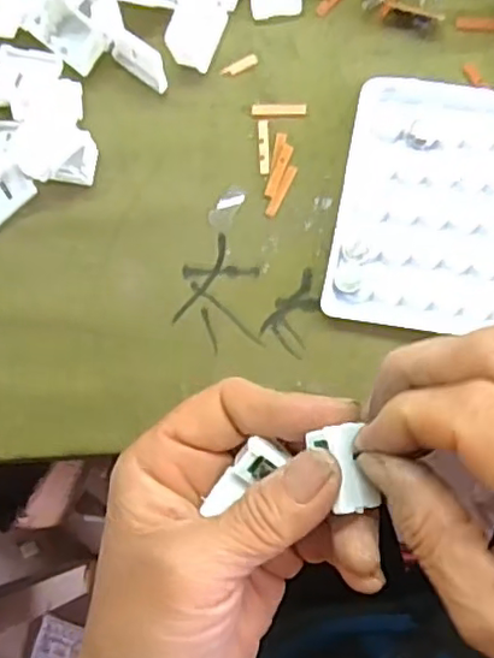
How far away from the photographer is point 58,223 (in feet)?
1.019

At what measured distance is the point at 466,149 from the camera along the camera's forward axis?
11.88 inches

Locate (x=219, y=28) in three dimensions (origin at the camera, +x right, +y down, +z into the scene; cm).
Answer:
(-1.1, -11.7, 31.8)

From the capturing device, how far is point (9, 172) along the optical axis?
0.304m

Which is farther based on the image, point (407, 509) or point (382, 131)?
point (382, 131)

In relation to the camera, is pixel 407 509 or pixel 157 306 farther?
pixel 157 306

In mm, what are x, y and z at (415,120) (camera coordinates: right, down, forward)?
(65, -78, 304)

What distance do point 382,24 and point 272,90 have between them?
0.050 metres

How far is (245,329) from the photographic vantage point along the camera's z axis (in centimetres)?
29.8

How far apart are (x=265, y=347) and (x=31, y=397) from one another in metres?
0.099

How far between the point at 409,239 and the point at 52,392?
0.509ft

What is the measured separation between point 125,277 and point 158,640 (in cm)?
15.5

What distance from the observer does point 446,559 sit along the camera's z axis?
0.194 m

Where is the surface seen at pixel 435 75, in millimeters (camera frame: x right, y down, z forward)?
(74, -97, 313)

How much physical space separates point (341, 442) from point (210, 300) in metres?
0.107

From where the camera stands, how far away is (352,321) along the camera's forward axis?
0.294 metres

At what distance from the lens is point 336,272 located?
293 millimetres

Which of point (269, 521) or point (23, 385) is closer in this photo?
point (269, 521)

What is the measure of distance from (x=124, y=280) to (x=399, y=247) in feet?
0.363

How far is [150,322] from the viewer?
0.983ft

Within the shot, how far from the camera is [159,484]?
0.229m
